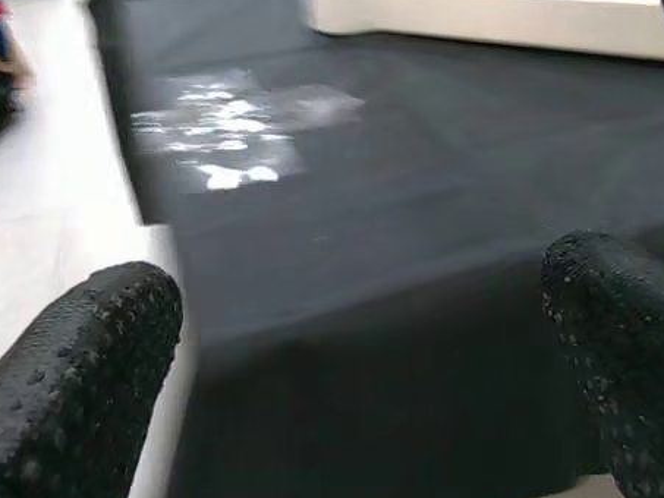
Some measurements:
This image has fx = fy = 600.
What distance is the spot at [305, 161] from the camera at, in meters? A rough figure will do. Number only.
0.32
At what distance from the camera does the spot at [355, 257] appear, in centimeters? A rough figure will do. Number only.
26
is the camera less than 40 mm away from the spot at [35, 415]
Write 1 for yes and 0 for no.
0
